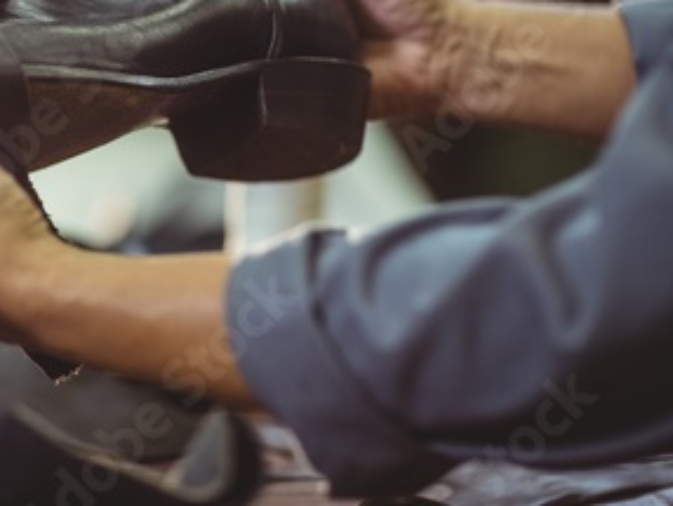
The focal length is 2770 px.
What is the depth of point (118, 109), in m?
1.593
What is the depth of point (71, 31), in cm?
156.5
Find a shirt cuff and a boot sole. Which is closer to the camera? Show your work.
Shirt cuff: at (316, 375), depth ~ 132.0 cm
Boot sole: at (236, 114), depth ~ 168.7 cm
Depths: 132.0 < 168.7
Closer to the camera: shirt cuff
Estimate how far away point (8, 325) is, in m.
1.401
